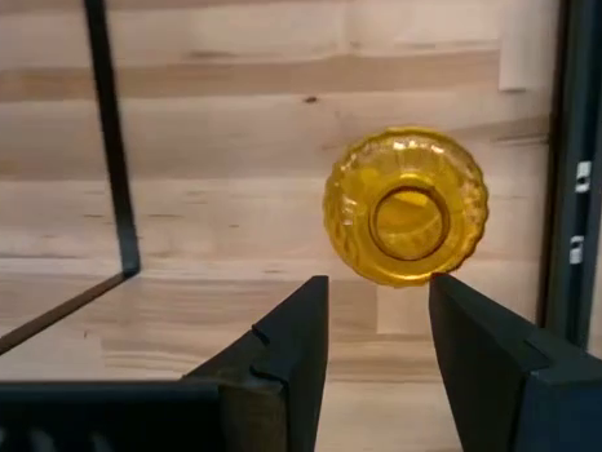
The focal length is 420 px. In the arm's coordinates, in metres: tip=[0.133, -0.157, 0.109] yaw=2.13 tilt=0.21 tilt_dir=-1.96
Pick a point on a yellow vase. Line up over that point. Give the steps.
Yellow vase: pixel (404, 199)
Spot straight below the gripper: (383, 260)
Error right in the picture ≈ 0.006 m
Error up in the picture ≈ 0.020 m
Picture right, in the arm's axes = (cos(yaw), sin(yaw)) = (cos(2.13), sin(2.13)) = (-0.531, 0.848)
Picture up, in the arm's axes = (-sin(yaw), cos(yaw)) = (-0.848, -0.531)
Move = error right × picture right + error up × picture up = 0.006 × (-0.531, 0.848) + 0.020 × (-0.848, -0.531) = (-0.020, -0.006) m
New position = tip + move = (0.133, -0.157) + (-0.020, -0.006) = (0.113, -0.163) m
Length of the move = √((-0.020)² + (-0.006)²) = 0.021 m
Already lined up (within 0.02 m)? 0.021 ≥ 0.02, so no
